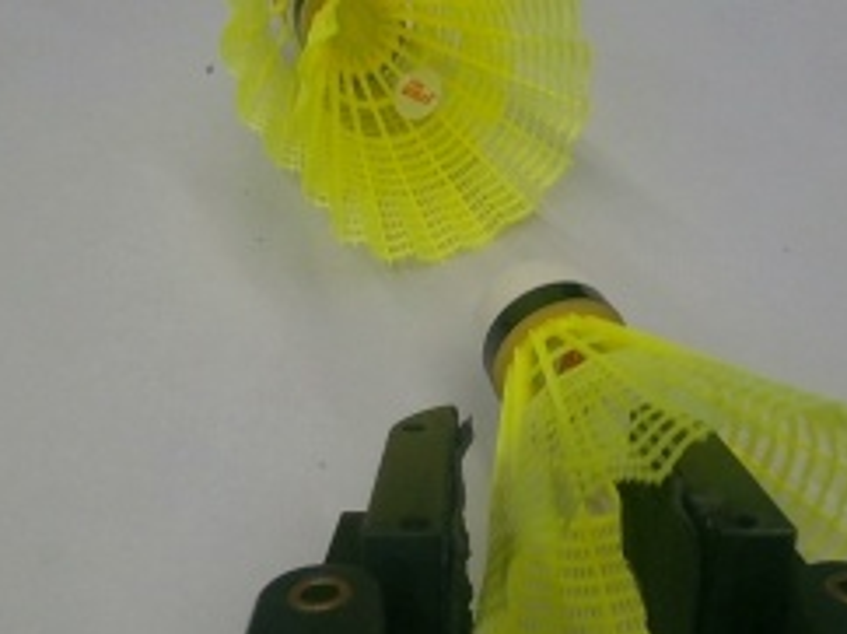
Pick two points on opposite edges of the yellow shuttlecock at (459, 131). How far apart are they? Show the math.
True span ≈ 7.1 cm
Edge pixels: (257, 131), (579, 131)
Span in pixels = 579 - 257 = 322 px
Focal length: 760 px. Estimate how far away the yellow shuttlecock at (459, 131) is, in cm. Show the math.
Distance from the camera = focal length · true span / span in pixels = 760 · 7.1 / 322 = 16.8 cm
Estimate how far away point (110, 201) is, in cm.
18.4
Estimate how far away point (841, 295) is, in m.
0.168
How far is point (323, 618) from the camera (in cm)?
6.6
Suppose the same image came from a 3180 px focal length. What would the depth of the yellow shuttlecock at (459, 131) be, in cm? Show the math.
Distance from the camera = focal length · true span / span in pixels = 3180 · 7.1 / 322 = 70.1 cm
